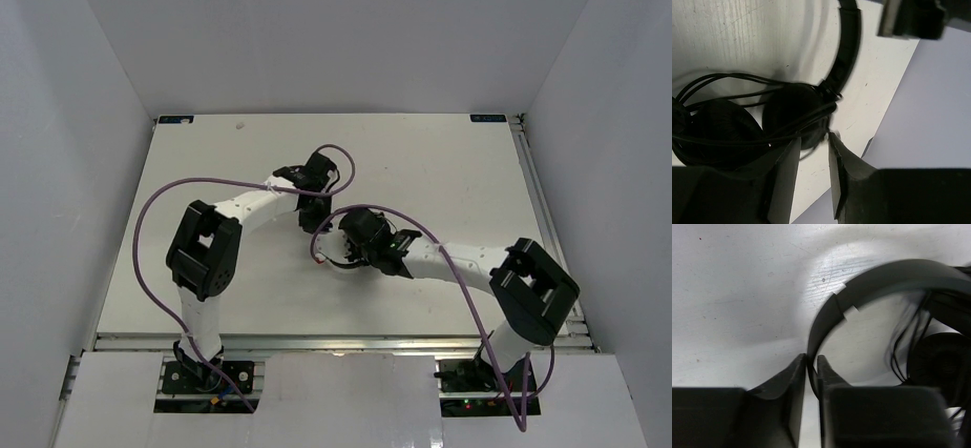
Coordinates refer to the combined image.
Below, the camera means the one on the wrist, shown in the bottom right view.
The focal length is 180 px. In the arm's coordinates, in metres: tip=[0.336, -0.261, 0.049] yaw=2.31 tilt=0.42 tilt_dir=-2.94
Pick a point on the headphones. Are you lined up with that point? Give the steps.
Headphones: pixel (896, 275)
Going straight down, the gripper lands at: (805, 339)
Error right in the picture ~ 0.042 m
Error up in the picture ~ 0.070 m
Picture right, in the arm's axes = (cos(yaw), sin(yaw)) = (cos(2.31), sin(2.31)) = (-0.674, 0.739)
Picture up, in the arm's axes = (-sin(yaw), cos(yaw)) = (-0.739, -0.674)
Move = error right * picture right + error up * picture up = 0.042 * (-0.674, 0.739) + 0.070 * (-0.739, -0.674) = (-0.080, -0.016) m
Target = tip + move = (0.336, -0.261) + (-0.080, -0.016) = (0.256, -0.277) m
Length of the move = sqrt((-0.080)**2 + (-0.016)**2) = 0.082 m
Lined up (within 0.02 m)? 0.082 >= 0.02, so no
